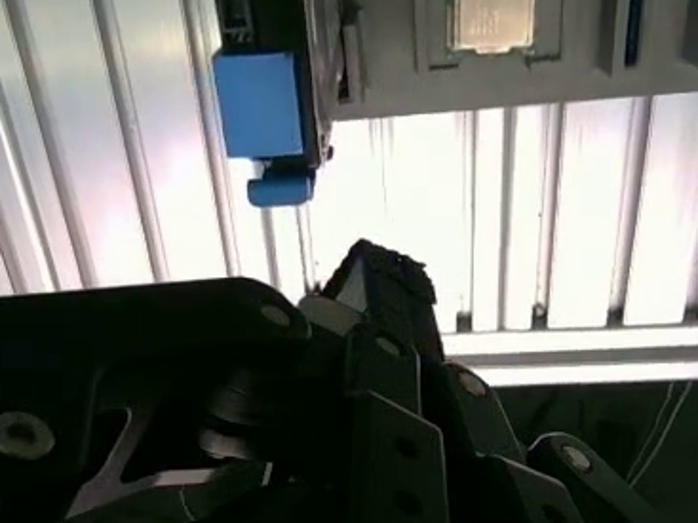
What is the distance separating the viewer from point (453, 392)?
0.120m

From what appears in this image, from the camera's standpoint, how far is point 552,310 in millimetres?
403

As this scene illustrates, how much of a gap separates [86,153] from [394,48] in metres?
0.158

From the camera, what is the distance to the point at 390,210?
382 millimetres

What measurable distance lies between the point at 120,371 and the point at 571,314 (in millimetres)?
349

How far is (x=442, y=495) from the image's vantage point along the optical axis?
0.283ft

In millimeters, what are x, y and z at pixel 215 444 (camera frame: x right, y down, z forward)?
(-19, 26, 105)

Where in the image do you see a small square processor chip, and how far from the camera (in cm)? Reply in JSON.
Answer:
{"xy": [493, 8], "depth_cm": 31.9}

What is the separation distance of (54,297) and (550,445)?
2.99 inches

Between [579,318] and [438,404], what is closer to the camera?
[438,404]

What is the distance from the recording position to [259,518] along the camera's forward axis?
0.080 m

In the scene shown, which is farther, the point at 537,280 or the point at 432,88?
the point at 537,280

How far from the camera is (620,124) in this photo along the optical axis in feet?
1.180

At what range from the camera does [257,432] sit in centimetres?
10.8

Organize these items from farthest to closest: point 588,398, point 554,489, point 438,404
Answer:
point 588,398, point 438,404, point 554,489

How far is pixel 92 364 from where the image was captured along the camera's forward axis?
3.32 inches

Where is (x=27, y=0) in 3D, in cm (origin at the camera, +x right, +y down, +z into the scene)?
(-14.3, -11.6, 34.4)

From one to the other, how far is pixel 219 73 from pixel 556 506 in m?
0.140
